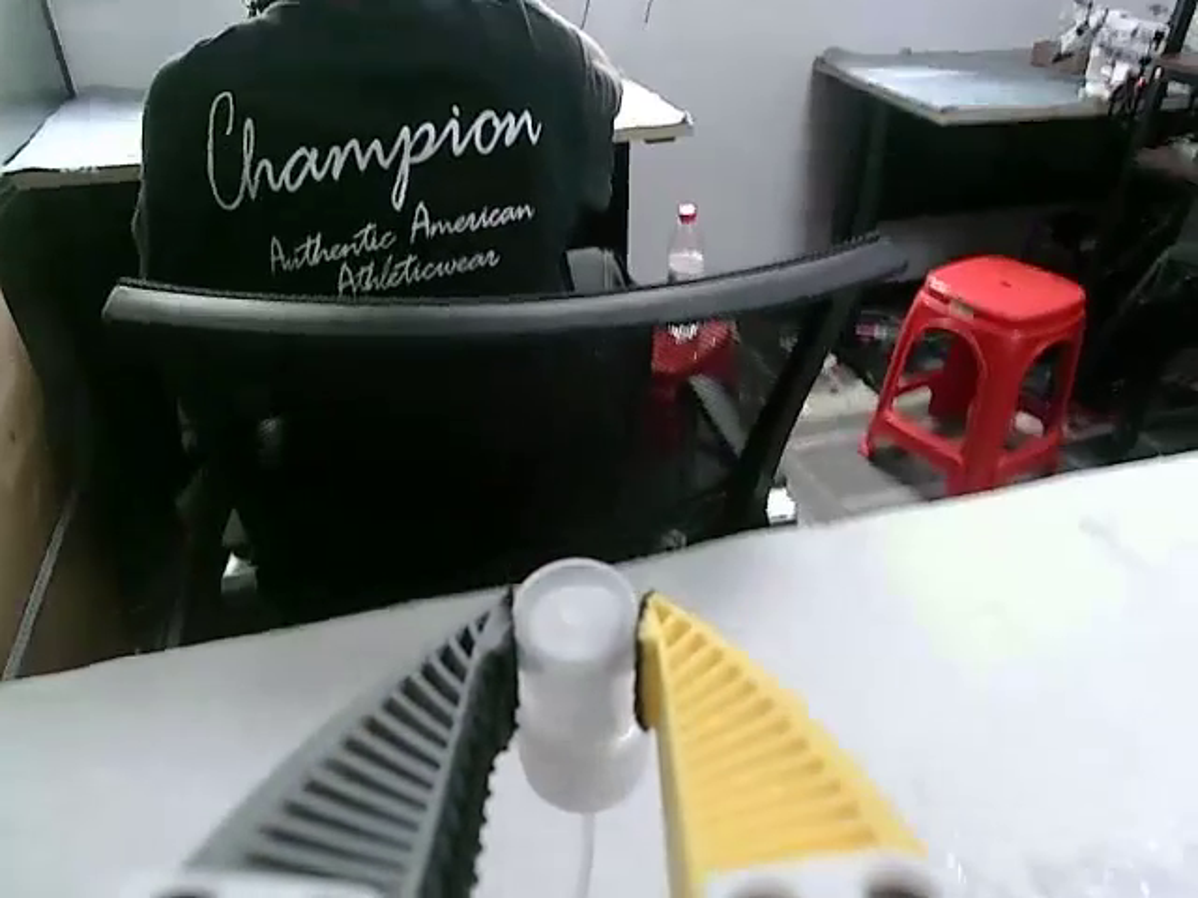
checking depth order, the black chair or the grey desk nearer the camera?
black chair
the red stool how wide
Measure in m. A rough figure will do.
0.4
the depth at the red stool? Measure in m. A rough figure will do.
1.6
